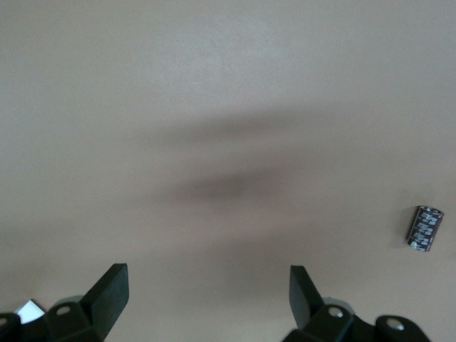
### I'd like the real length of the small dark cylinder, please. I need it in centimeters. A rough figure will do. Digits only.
7

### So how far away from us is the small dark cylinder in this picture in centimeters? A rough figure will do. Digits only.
39

